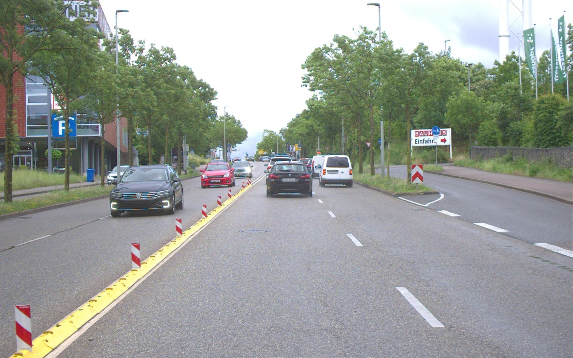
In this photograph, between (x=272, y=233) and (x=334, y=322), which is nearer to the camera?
(x=334, y=322)

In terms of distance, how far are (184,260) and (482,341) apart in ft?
24.5

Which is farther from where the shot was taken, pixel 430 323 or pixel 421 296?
pixel 421 296

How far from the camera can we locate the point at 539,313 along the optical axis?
34.6 ft

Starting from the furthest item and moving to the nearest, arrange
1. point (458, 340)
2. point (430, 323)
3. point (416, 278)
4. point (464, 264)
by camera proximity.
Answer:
1. point (464, 264)
2. point (416, 278)
3. point (430, 323)
4. point (458, 340)

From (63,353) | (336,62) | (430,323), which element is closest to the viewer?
(63,353)

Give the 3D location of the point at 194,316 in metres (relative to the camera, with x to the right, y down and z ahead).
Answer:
(-0.89, 1.39, 10.14)

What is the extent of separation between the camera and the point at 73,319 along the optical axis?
9.95 m

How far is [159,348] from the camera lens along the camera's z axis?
8503 millimetres

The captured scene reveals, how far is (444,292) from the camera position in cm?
1215

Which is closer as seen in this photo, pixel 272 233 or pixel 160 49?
pixel 272 233

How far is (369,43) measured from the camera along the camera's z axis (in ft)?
207

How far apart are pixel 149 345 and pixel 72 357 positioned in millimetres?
765

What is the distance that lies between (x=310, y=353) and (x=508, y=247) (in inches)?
426

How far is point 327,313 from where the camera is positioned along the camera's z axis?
10319 mm

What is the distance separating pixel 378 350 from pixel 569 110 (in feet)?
172

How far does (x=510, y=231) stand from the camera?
22275 mm

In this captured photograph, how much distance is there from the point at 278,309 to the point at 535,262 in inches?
261

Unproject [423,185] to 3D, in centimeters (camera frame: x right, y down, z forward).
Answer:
(594, 43, 4373)

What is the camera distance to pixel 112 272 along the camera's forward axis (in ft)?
46.4

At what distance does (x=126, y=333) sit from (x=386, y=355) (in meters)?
2.40

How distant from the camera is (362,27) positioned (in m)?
64.6

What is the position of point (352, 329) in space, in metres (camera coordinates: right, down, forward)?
(0.63, 1.40, 9.35)
